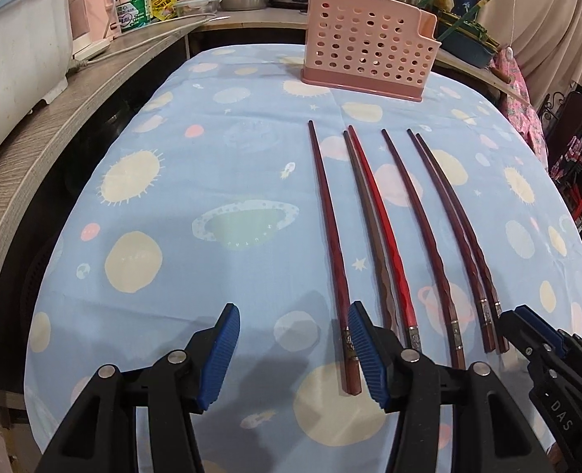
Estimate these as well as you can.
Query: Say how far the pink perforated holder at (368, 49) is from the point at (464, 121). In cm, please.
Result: About 18.6 cm
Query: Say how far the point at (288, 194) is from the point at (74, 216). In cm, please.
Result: About 19.6 cm
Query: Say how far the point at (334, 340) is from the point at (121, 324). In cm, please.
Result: About 13.2 cm
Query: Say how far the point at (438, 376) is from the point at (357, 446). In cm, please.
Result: About 8.3 cm
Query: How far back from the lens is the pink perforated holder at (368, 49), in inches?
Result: About 9.8 in
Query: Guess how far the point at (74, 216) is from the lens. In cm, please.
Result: About 16.7 cm
